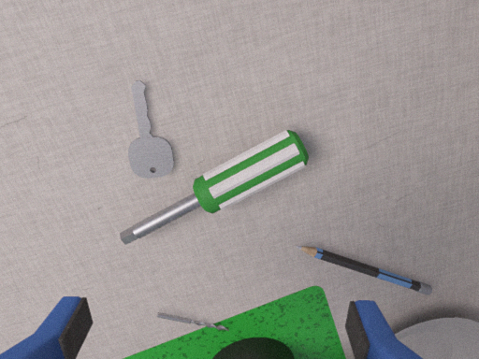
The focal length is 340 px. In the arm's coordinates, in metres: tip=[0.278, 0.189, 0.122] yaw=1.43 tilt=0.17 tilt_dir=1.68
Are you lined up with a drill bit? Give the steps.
Drill bit: pixel (190, 321)
Where the gripper would land: (205, 203)
Error right in the picture ≈ -0.015 m
Error up in the picture ≈ -0.117 m
Picture right, in the arm's axes = (cos(yaw), sin(yaw)) = (cos(1.43), sin(1.43)) = (0.140, 0.990)
Picture up, in the arm's axes = (-sin(yaw), cos(yaw)) = (-0.990, 0.140)
Move = error right · picture right + error up · picture up = -0.015 · (0.140, 0.990) + (-0.117) · (-0.990, 0.140) = (0.114, -0.031) m
Target = tip + move = (0.278, 0.189) + (0.114, -0.031) = (0.392, 0.158) m
Length of the move = √(0.114² + (-0.031)²) = 0.118 m
Lined up (within 0.02 m)? 0.118 ≥ 0.02, so no
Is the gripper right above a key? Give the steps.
Key: pixel (148, 144)
Where the gripper would land: (205, 203)
Error right in the picture ≈ -0.032 m
Error up in the picture ≈ 0.032 m
Picture right, in the arm's axes = (cos(yaw), sin(yaw)) = (cos(1.43), sin(1.43)) = (0.140, 0.990)
Picture up, in the arm's axes = (-sin(yaw), cos(yaw)) = (-0.990, 0.140)
Move = error right · picture right + error up · picture up = -0.032 · (0.140, 0.990) + 0.032 · (-0.990, 0.140) = (-0.036, -0.027) m
Target = tip + move = (0.278, 0.189) + (-0.036, -0.027) = (0.242, 0.162) m
Length of the move = √((-0.036)² + (-0.027)²) = 0.045 m
Lined up (within 0.02 m)? 0.045 ≥ 0.02, so no
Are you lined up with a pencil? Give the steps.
Pencil: pixel (367, 269)
Where the gripper would land: (205, 203)
Error right in the picture ≈ 0.126 m
Error up in the picture ≈ -0.079 m
Picture right, in the arm's axes = (cos(yaw), sin(yaw)) = (cos(1.43), sin(1.43)) = (0.140, 0.990)
Picture up, in the arm's axes = (-sin(yaw), cos(yaw)) = (-0.990, 0.140)
Move = error right · picture right + error up · picture up = 0.126 · (0.140, 0.990) + (-0.079) · (-0.990, 0.140) = (0.096, 0.114) m
Target = tip + move = (0.278, 0.189) + (0.096, 0.114) = (0.374, 0.303) m
Length of the move = √(0.096² + 0.114²) = 0.149 m
Lined up (within 0.02 m)? 0.149 ≥ 0.02, so no
